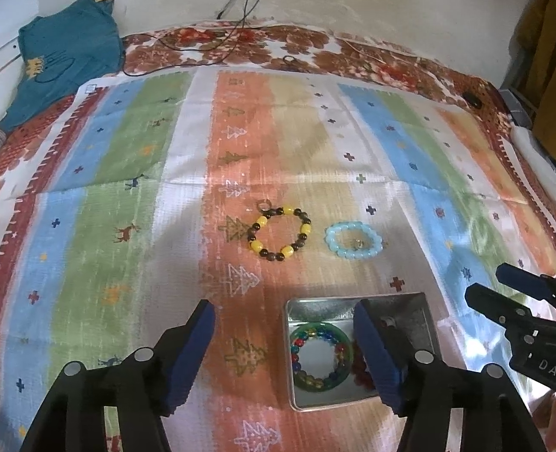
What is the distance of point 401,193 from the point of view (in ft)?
1.262

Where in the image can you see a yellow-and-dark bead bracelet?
[257, 244]

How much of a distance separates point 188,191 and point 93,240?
0.475 feet

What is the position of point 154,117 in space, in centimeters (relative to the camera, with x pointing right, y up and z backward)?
(-23.5, 20.8, -43.1)

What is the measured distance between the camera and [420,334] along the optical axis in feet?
0.700

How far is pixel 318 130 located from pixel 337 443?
0.469 meters

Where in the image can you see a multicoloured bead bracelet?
(300, 367)

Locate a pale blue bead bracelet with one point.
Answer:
(332, 239)

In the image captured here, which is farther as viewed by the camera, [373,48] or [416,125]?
[373,48]

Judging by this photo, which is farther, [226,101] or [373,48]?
[373,48]

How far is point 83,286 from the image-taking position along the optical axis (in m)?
0.236

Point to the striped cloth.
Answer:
[129, 257]

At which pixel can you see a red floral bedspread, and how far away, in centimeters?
(279, 42), 70.7 centimeters

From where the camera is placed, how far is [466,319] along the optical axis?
10.57 inches

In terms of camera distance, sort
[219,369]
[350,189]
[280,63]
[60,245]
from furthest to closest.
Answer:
[280,63] → [350,189] → [60,245] → [219,369]

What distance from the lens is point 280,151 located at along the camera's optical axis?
409 millimetres

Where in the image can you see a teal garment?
(64, 55)

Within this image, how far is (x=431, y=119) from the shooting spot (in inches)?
24.21

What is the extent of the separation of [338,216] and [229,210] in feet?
0.476

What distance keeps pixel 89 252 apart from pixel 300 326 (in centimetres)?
26.4

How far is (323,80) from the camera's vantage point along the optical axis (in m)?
0.621

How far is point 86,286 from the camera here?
0.237 metres

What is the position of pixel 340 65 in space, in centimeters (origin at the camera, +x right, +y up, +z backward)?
(19.3, 50.7, -69.8)
